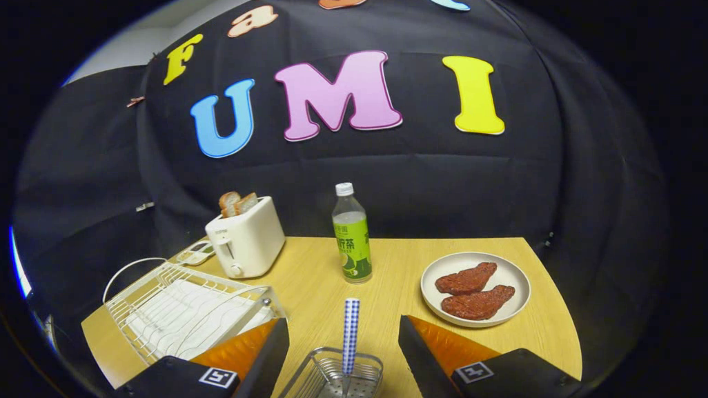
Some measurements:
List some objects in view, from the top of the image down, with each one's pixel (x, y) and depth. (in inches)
1. purple letter: [360, 77], 19.1 in
2. yellow letter: [478, 114], 18.1 in
3. blue letter: [211, 144], 26.8 in
4. green plastic bottle: [349, 217], 14.4 in
5. white toaster: [246, 245], 17.6 in
6. white plate: [507, 272], 13.0 in
7. brown meat piece: [466, 281], 13.2 in
8. brown meat piece: [479, 305], 11.0 in

